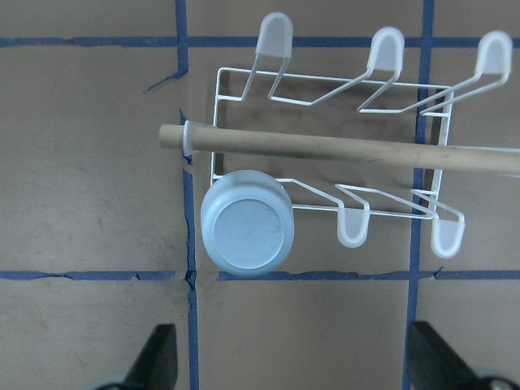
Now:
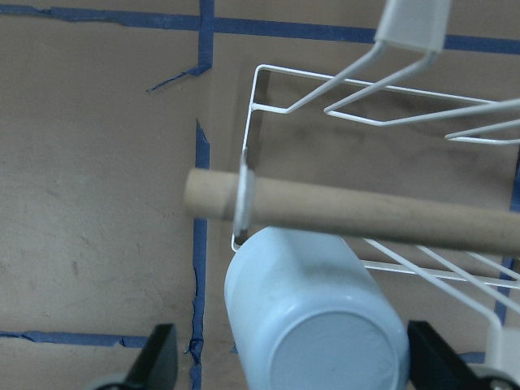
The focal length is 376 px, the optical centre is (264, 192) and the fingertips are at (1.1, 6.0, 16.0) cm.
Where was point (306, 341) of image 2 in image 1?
[232, 216]
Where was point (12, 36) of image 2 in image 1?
[47, 60]
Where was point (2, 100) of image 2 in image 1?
[42, 104]
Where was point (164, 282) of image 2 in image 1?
[165, 229]
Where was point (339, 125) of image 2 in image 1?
[282, 107]
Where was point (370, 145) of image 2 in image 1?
[305, 120]
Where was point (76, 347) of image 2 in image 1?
[104, 281]
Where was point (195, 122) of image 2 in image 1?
[179, 111]
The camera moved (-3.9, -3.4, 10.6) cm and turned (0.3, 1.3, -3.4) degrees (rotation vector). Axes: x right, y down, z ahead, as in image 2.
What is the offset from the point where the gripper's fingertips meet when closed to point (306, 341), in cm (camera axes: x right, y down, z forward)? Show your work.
Same point in image 1: (232, 216)
Lens distortion: small
Without the rotation = (232, 216) rotated by (-0.3, -1.3, 3.4) degrees = (222, 216)
Parallax in y = 216 - 341 = -125 px
Pixels from centre = 216 - 192 = 24 px
Depth = (focal length · move down - pixels from centre · move ahead) / parallax = (376 · (-3.4) - 24 · 10.6) / (-125) = (-1278.4 - 254.4) / (-125) = -1532.8 / (-125) = 12.3 cm
Right of the camera = (x - centre x) · depth / focal length = (306 - 264) · 12.3 / 376 = 1.4 cm
Down from the camera = (y - centre y) · depth / focal length = (341 - 192) · 12.3 / 376 = 4.9 cm
From the fingertips = (right, down, depth) - fingertips = (1.4, 4.9, 12.3) - (1.1, 6.0, 16.0) = (0.3, -1.1, -3.7) cm
Between the fingers? maybe
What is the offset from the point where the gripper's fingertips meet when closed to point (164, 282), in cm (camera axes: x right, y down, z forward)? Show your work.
Same point in image 1: (165, 229)
Lens distortion: small
Without the rotation = (165, 229) rotated by (-0.3, -1.3, 3.4) degrees = (154, 225)
Parallax in y = 225 - 282 = -57 px
Pixels from centre = 225 - 192 = 33 px
Depth = (focal length · move down - pixels from centre · move ahead) / parallax = (376 · (-3.4) - 33 · 10.6) / (-57) = (-1278.4 - 349.8) / (-57) = -1628.2 / (-57) = 28.6 cm
Right of the camera = (x - centre x) · depth / focal length = (164 - 264) · 28.6 / 376 = -7.6 cm
Down from the camera = (y - centre y) · depth / focal length = (282 - 192) · 28.6 / 376 = 6.8 cm
From the fingertips = (right, down, depth) - fingertips = (-7.6, 6.8, 28.6) - (1.1, 6.0, 16.0) = (-8.7, 0.8, 12.6) cm
Between the fingers? no
